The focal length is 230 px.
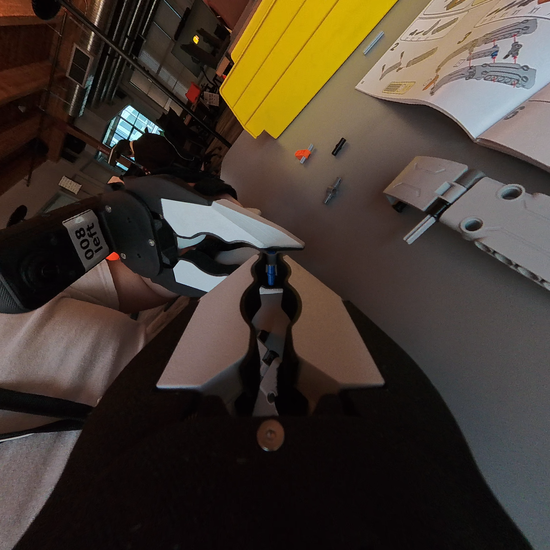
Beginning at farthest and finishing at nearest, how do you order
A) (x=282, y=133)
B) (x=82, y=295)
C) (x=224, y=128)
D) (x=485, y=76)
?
(x=224, y=128)
(x=282, y=133)
(x=82, y=295)
(x=485, y=76)

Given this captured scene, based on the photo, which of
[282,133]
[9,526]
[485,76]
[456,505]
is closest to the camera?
[456,505]

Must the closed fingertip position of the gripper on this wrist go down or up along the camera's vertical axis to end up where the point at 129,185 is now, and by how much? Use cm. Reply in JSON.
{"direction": "up", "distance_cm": 5.0}

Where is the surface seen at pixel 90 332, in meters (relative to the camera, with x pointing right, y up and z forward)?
(-0.198, -0.062, 0.249)

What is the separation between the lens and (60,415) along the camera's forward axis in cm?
19.0

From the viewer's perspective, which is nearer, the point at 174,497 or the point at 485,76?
the point at 174,497

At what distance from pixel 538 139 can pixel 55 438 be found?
1.199 ft

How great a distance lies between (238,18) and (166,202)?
286.9 cm

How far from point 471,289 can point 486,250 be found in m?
0.019

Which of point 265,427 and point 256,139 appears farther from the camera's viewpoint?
point 256,139

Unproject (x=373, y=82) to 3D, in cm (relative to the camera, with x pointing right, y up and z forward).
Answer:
(9.6, 18.8, 22.5)

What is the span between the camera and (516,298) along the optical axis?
91 millimetres

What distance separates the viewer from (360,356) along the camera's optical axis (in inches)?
2.83

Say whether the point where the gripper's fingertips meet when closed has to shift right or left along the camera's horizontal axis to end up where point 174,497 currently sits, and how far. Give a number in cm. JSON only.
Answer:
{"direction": "left", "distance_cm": 1.7}

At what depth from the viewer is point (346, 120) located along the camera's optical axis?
0.237 meters

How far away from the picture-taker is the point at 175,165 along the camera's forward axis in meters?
2.997

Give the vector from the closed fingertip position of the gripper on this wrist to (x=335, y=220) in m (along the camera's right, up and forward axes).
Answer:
(0.051, 0.031, 0.035)

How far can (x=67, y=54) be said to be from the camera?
174.70 inches

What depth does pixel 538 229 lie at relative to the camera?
8.1cm

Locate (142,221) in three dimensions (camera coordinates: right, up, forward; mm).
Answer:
(-97, 39, 169)

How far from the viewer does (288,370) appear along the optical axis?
7.7 cm

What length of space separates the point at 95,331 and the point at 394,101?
365 millimetres

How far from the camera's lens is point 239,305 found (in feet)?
0.303

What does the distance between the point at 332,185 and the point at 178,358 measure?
181 millimetres

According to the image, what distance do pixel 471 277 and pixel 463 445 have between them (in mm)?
80

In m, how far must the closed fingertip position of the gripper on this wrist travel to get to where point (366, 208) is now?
0.078

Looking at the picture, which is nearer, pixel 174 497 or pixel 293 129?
pixel 174 497
